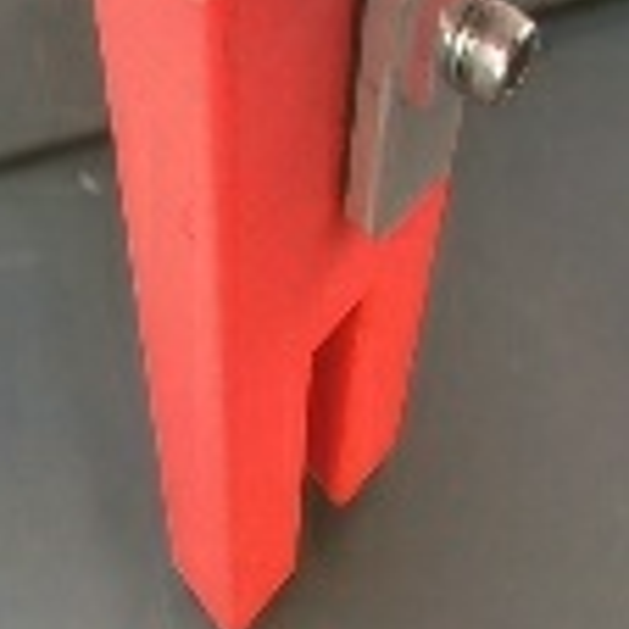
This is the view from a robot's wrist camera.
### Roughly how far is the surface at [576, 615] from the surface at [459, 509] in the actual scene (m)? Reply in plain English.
The actual distance between the surface at [576, 615] and the surface at [459, 509] is close to 0.037 m.

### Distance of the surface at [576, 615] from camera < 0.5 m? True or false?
True.

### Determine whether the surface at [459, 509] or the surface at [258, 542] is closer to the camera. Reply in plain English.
The nearer to the camera, of the surface at [459, 509] and the surface at [258, 542], is the surface at [258, 542].

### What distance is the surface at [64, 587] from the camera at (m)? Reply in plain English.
Measured from the camera, the surface at [64, 587] is 0.234 m away.

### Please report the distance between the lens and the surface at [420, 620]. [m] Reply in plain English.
The depth of the surface at [420, 620] is 0.237 m.

